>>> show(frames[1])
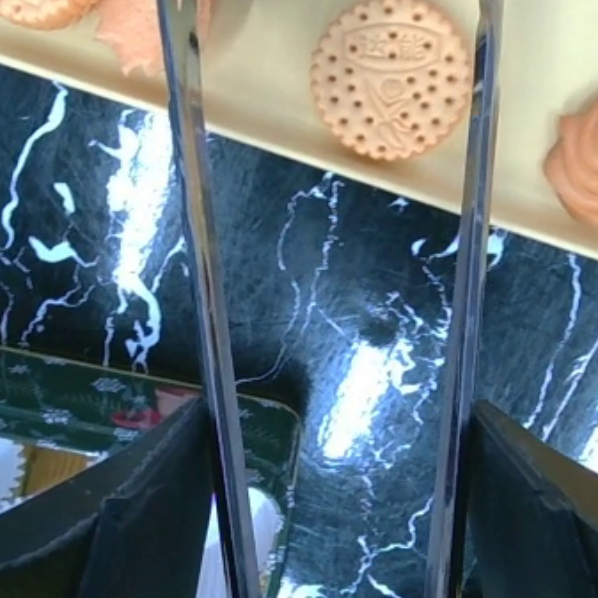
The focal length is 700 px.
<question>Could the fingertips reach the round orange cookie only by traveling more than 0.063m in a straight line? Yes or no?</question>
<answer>Yes.</answer>
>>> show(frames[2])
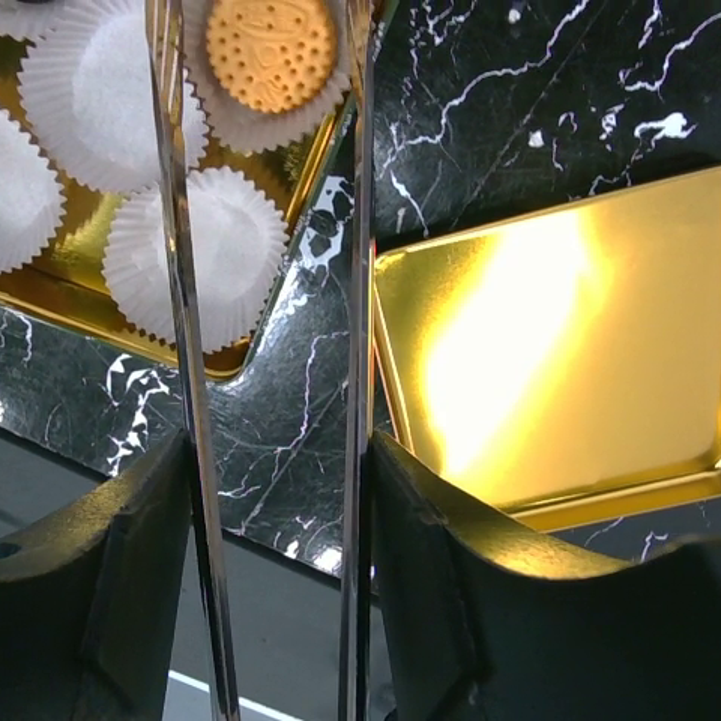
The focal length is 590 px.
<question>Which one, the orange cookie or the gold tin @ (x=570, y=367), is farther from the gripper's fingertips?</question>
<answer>The gold tin.</answer>
